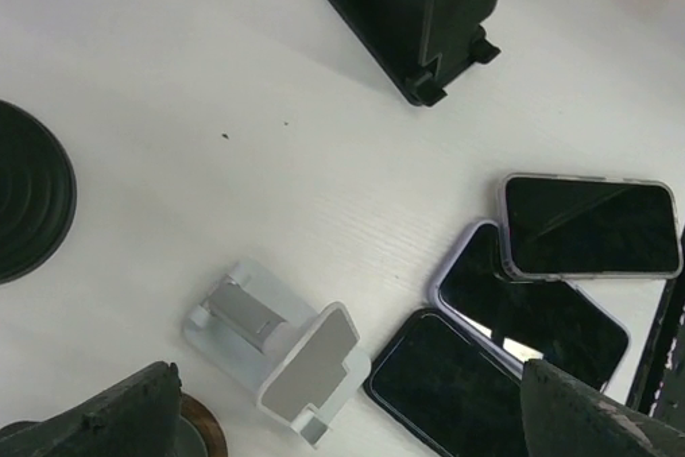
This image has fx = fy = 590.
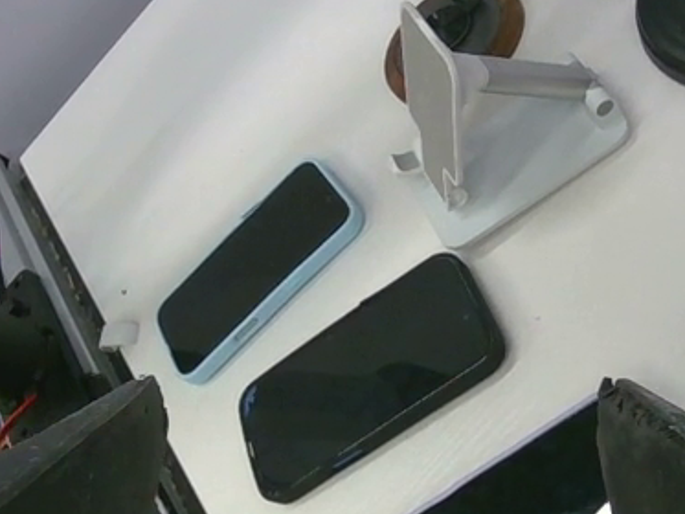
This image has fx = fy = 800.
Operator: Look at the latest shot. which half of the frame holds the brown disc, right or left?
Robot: right
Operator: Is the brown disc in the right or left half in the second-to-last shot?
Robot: left
